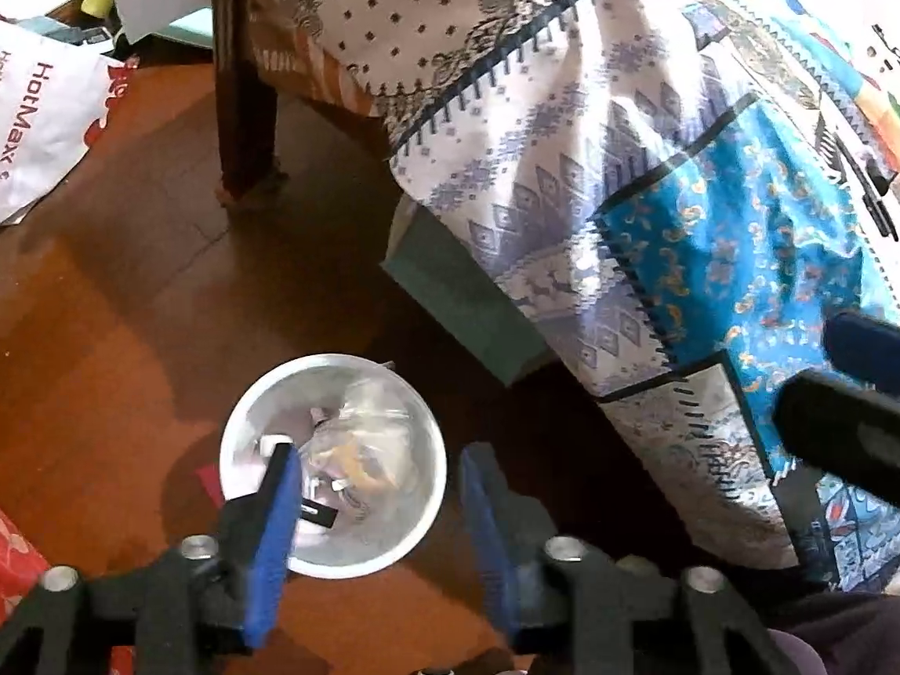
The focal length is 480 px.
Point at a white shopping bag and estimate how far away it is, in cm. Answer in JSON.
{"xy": [30, 121], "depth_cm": 46.7}
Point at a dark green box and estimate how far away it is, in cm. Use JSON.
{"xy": [462, 302], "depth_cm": 57.8}
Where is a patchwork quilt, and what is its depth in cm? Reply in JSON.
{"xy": [658, 129], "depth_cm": 22.4}
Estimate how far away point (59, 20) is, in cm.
59.9
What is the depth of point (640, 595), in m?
0.065
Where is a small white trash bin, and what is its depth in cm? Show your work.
Pixel: (258, 411)
Opposite edges: (261, 377), (413, 550)
Span in the image = sqrt((413 - 261)**2 + (550 - 377)**2) = 230 px
True span ~ 18.7 cm
Distance from the camera = focal length * true span / span in the image = 480 * 18.7 / 230 = 39.0 cm
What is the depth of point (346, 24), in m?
0.259
